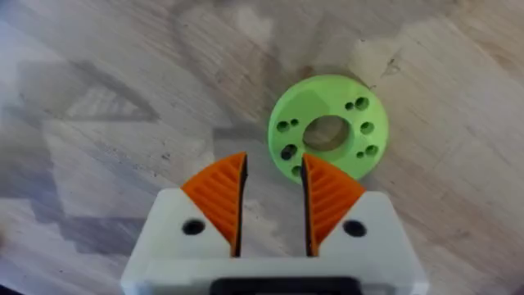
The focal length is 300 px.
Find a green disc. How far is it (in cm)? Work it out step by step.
Position in the image: (330, 94)
Opposite edges: (268, 131), (387, 124)
Apparent span = sqrt((387 - 268)**2 + (131 - 124)**2) = 119 px
Physical span ~ 8.6 cm
Distance = focal length * physical span / apparent span = 300 * 8.6 / 119 = 21.7 cm
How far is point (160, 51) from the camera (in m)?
0.215
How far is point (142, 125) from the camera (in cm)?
24.0
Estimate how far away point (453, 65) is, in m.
0.213
